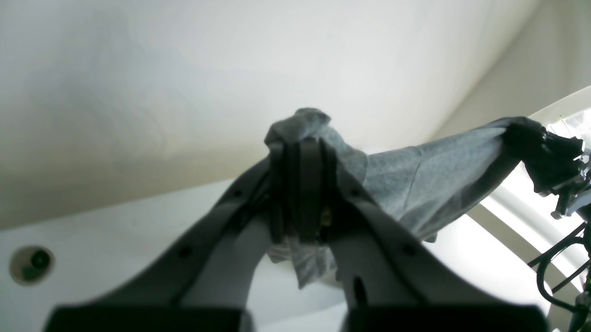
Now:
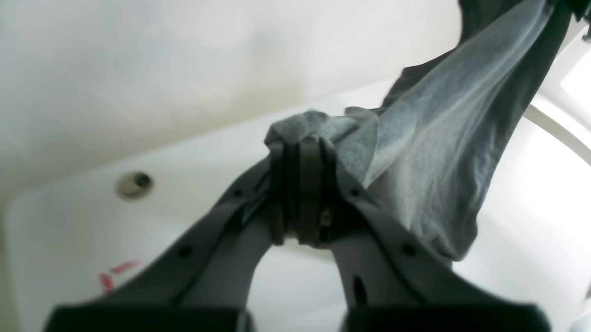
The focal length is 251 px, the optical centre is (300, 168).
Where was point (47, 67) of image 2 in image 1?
out of view
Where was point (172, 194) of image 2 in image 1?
[75, 282]
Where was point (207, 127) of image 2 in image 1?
[142, 191]
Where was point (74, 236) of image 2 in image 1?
out of view
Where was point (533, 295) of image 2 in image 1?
out of view
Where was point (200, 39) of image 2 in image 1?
[149, 104]
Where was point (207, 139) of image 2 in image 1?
[140, 205]
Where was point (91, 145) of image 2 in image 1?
out of view
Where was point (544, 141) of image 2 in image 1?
[477, 233]
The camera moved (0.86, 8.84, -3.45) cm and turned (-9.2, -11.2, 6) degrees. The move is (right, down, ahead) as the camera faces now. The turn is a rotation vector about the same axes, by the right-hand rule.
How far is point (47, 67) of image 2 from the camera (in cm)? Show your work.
In image 1: out of view, so can't triangulate
Depth by eye ≈ 38.1 cm
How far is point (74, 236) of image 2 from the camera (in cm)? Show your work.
In image 1: out of view, so can't triangulate
Depth by eye ≈ 43.9 cm
